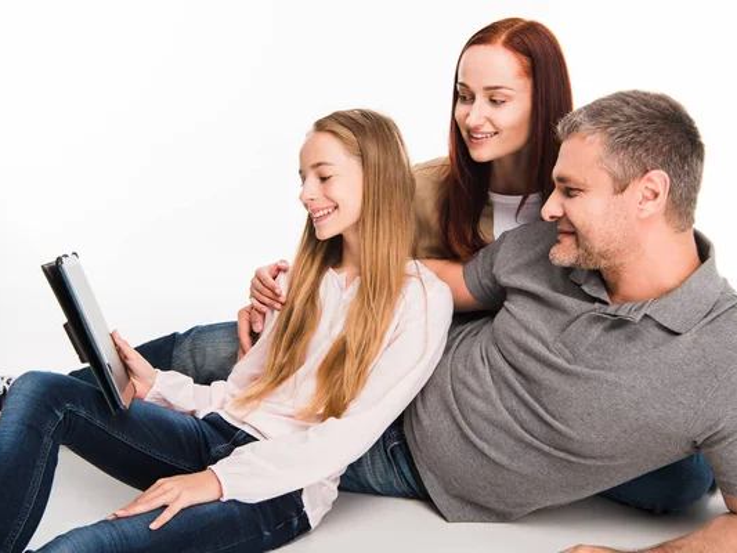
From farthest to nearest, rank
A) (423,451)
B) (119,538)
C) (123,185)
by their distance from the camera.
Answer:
(123,185) > (423,451) > (119,538)

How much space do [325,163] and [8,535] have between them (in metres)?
1.17

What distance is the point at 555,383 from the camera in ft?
8.21

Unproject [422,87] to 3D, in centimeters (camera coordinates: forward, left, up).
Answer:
(545, -27, 96)

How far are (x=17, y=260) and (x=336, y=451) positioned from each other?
291cm

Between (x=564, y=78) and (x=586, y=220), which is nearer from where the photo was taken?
(x=586, y=220)

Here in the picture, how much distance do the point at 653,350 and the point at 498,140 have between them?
0.85 metres

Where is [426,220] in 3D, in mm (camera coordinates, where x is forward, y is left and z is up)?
(3246, -175, 169)

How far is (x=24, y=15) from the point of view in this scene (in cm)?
563

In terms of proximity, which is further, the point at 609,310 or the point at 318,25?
the point at 318,25

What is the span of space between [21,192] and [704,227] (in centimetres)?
337

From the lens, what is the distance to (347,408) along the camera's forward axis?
2.57 metres

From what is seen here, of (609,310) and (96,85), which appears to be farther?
(96,85)

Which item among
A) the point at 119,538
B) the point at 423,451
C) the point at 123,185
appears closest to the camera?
the point at 119,538

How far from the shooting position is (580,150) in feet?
8.28

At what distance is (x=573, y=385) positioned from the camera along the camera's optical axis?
8.13ft

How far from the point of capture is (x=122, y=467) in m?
2.57

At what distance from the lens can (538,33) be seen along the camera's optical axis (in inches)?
118

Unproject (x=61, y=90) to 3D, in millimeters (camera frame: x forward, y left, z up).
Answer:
(5579, 1592, 965)

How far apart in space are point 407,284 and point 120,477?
85cm

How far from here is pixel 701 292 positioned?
241cm

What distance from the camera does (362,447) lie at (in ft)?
8.27

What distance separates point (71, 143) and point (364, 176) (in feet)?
10.1
